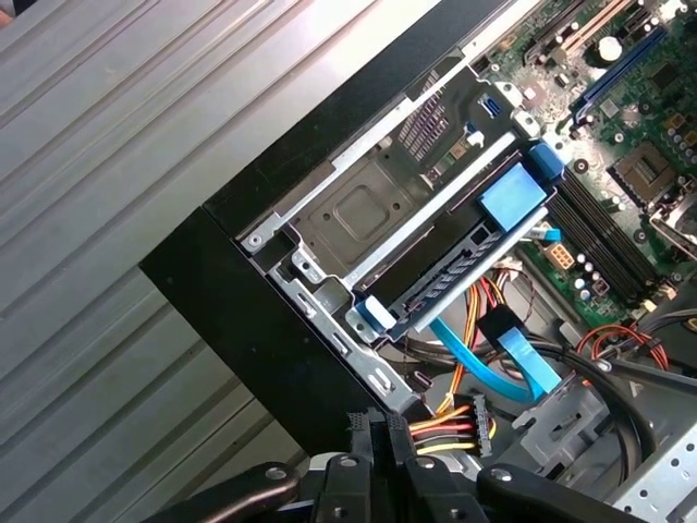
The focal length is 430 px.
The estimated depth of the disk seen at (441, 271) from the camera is 20.1 centimeters.
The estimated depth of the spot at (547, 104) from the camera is 34.8 centimeters.
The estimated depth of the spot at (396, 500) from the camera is 10.9 centimeters.
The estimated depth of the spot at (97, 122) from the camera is 34.8 centimeters.
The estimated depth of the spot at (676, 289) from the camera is 33.5 centimeters.
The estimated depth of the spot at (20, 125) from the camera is 34.4 centimeters.
